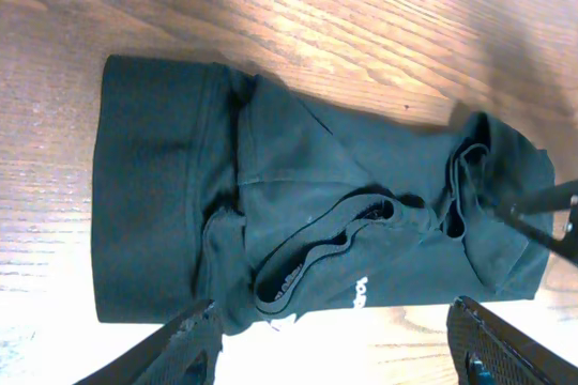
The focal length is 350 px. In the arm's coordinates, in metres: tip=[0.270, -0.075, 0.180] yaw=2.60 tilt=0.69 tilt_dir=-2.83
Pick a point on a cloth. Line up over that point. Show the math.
Cloth: pixel (313, 193)
Where the gripper would land: (218, 249)
Gap right in the picture ≈ 0.065 m
Gap up in the picture ≈ 0.041 m
Picture right, in the arm's axes = (cos(yaw), sin(yaw)) = (cos(2.60), sin(2.60)) = (-0.857, 0.516)
Picture up, in the arm's axes = (-sin(yaw), cos(yaw)) = (-0.516, -0.857)
Move = gap right * picture right + gap up * picture up = 0.065 * (-0.857, 0.516) + 0.041 * (-0.516, -0.857) = (-0.077, -0.002) m
Target = tip + move = (0.270, -0.075) + (-0.077, -0.002) = (0.193, -0.077) m
Distance to move = sqrt((-0.077)^2 + (-0.002)^2) = 0.077 m
Already lined up (within 0.02 m)? 0.077 >= 0.02, so no
